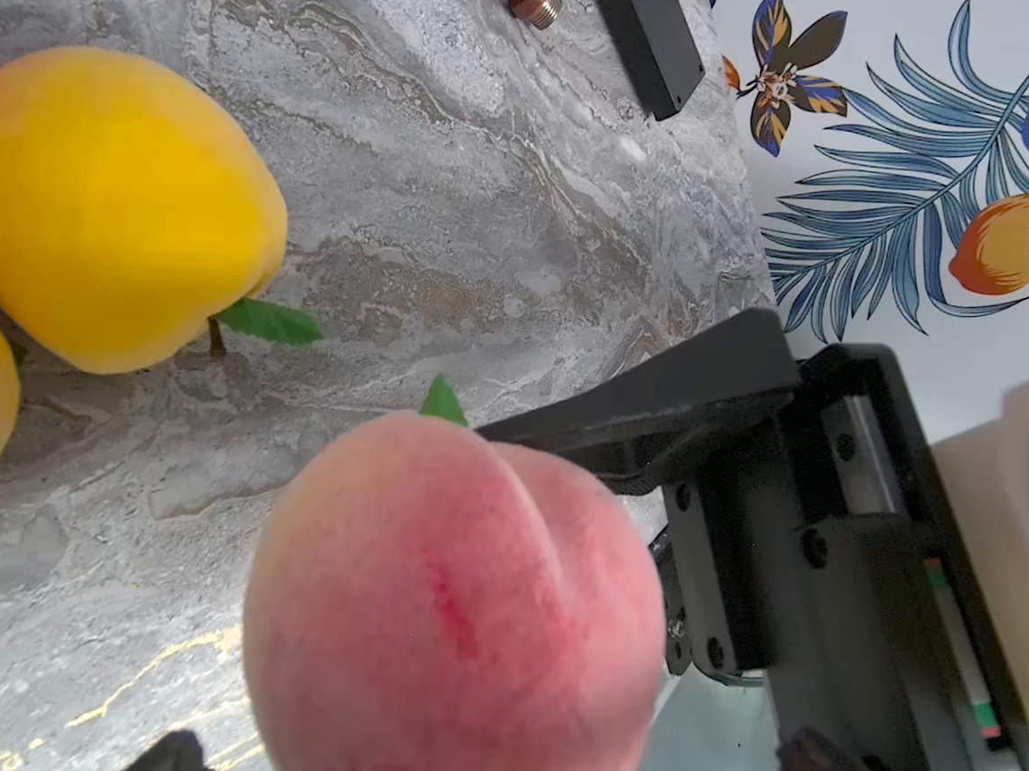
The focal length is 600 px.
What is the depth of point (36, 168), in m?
0.136
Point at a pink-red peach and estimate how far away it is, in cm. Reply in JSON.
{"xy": [452, 627], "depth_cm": 8.1}
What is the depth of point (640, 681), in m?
0.096
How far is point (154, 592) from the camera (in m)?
0.202
